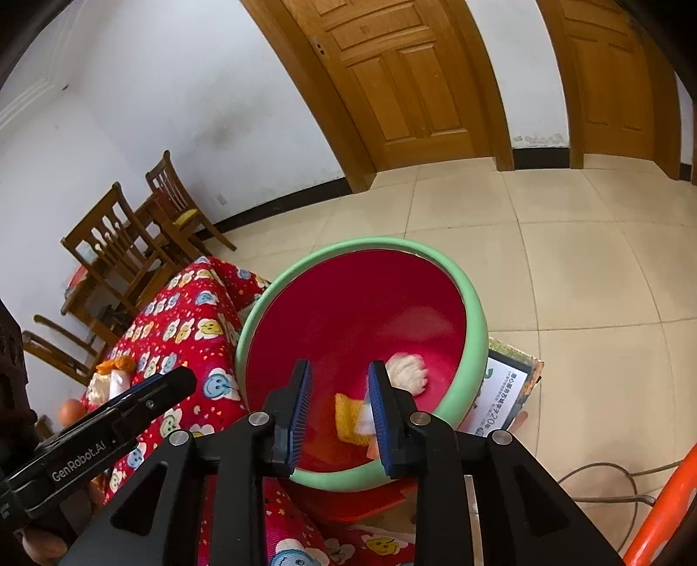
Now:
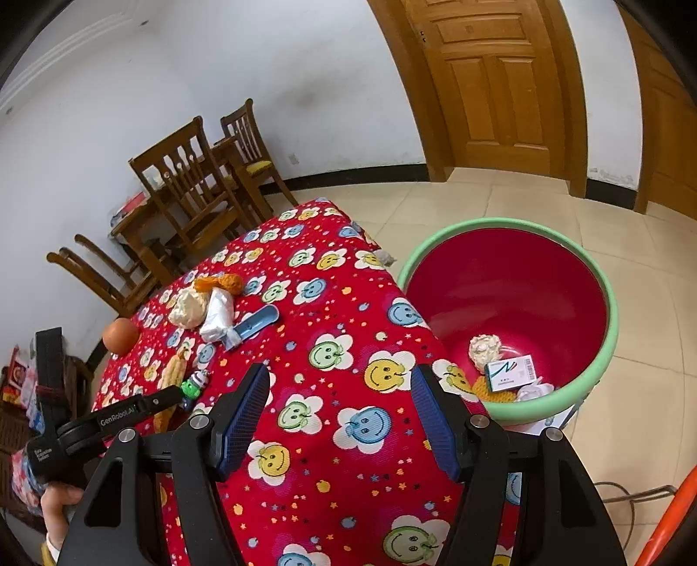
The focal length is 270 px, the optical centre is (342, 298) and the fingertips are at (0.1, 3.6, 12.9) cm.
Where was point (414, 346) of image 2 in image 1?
[215, 419]
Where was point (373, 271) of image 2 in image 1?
[205, 342]
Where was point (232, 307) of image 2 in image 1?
[128, 384]
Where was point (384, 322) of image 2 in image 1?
[200, 395]
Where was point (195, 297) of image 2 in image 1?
[103, 379]
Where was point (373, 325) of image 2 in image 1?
[193, 398]
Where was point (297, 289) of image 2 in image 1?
[161, 364]
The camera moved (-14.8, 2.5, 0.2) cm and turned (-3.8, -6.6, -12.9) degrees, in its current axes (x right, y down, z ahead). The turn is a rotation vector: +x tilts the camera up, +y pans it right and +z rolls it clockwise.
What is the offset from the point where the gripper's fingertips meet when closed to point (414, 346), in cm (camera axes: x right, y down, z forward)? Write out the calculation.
Match in image 1: (215, 419)
Lens distortion: too large to triangulate
Estimated depth ≈ 19.2 cm
Right of the camera ≈ 5.3 cm
Down from the camera ≈ 3.6 cm
Offset = (right, down, depth) - fingertips = (5.3, 3.6, 19.2) - (0.1, 3.6, 12.9) = (5.2, 0.0, 6.3) cm
If I closed now, would that point be between the fingertips? no
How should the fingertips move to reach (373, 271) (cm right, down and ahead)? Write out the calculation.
Match in image 1: (205, 342)
Lens distortion: too large to triangulate
Estimated depth ≈ 26.5 cm
Right of the camera = (x - centre x) * depth / focal length = (373 - 342) * 26.5 / 270 = 3.0 cm
Down from the camera = (y - centre y) * depth / focal length = (271 - 298) * 26.5 / 270 = -2.6 cm
Offset = (right, down, depth) - fingertips = (3.0, -2.6, 26.5) - (0.1, 3.6, 12.9) = (2.9, -6.2, 13.6) cm
If I closed now, would that point be between the fingertips? no
